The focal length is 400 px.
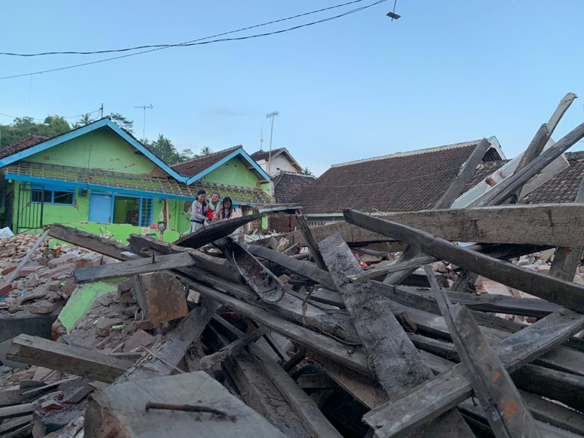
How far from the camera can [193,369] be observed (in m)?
3.20

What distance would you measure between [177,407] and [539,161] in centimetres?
304

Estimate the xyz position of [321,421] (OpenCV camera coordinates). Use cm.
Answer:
(16, 109, 214)

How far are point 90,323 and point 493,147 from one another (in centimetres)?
1885

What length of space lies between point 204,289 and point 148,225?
48.5 feet

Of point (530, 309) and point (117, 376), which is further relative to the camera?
point (117, 376)

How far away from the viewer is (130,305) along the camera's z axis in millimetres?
5223

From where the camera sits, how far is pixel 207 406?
1.21m

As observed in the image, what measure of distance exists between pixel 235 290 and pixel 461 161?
17.4 metres

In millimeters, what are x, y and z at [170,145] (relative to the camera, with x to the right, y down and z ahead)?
(-15399, -9268, 50406)

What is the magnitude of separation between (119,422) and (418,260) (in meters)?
1.64

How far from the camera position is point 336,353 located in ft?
6.71

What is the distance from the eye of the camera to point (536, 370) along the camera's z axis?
1788 mm

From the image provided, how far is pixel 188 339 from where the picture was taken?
10.7 ft

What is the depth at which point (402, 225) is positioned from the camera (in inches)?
89.0

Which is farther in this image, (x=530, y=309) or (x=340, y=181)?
(x=340, y=181)

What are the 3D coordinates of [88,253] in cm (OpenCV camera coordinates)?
(-432, 73, 845)

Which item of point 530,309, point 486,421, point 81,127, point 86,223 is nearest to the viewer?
point 486,421

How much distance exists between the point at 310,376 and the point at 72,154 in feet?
52.7

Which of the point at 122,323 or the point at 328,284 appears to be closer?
the point at 328,284

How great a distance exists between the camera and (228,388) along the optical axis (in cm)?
286

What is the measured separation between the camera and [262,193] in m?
21.3

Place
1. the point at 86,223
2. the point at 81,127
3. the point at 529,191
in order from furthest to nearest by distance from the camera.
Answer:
the point at 81,127 → the point at 86,223 → the point at 529,191
